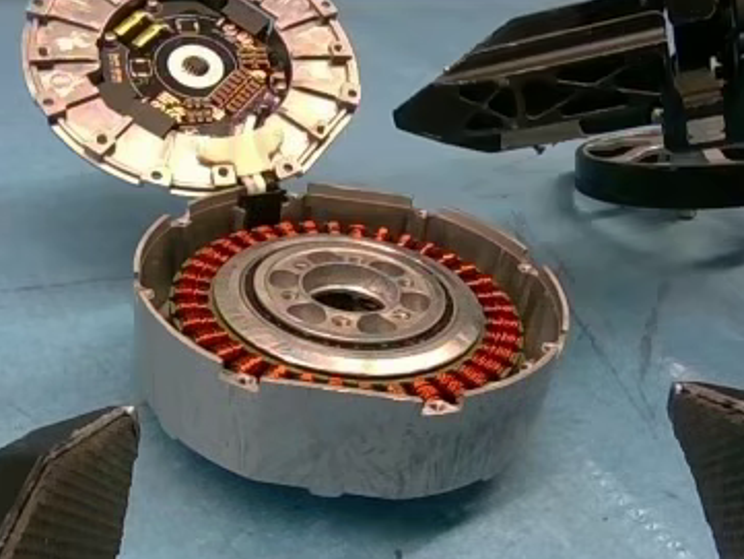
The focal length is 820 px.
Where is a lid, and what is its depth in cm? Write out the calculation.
Position in the image: (184, 60)
Edge pixels: (23, 66), (355, 66)
Size in pixels = 355 - 23 = 332 px
Actual size ≈ 8.9 cm
Distance from the camera = focal length × actual size / size in pixels = 820 × 8.9 / 332 = 22.0 cm
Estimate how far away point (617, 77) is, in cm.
21.3
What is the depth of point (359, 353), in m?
0.17
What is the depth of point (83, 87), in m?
0.21
